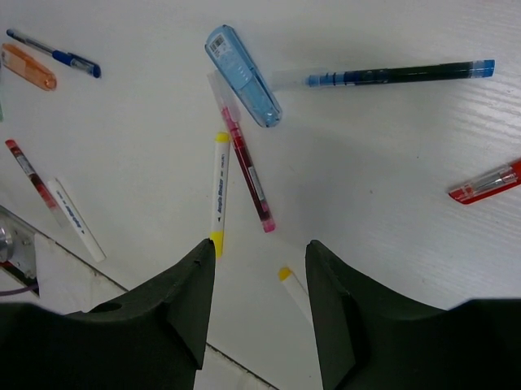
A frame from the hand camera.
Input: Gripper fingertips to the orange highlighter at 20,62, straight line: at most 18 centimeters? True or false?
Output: False
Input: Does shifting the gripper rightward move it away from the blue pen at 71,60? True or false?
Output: True
